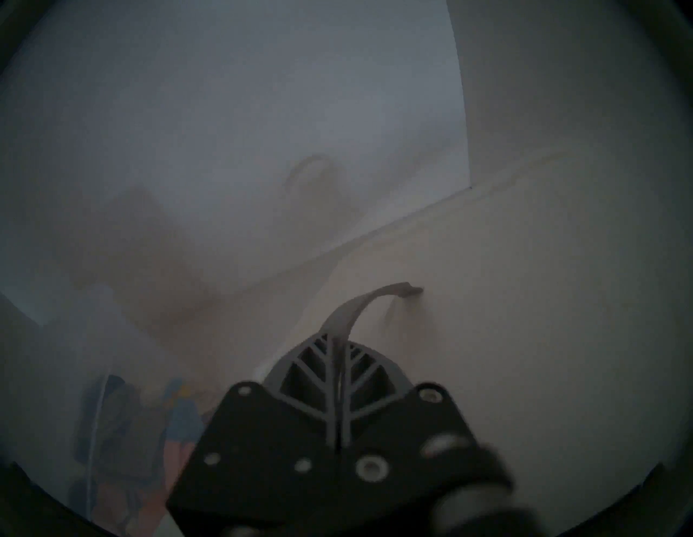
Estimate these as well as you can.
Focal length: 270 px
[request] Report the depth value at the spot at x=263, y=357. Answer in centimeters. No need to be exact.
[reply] about 39 cm
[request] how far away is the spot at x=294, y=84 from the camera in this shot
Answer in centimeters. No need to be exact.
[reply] about 31 cm
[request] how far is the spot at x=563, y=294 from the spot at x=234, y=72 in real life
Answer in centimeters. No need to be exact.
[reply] about 48 cm
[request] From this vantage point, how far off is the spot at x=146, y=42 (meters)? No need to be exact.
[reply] about 0.23 m
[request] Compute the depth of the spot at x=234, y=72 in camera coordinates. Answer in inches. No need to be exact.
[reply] about 11 in
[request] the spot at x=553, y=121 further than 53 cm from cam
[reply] no
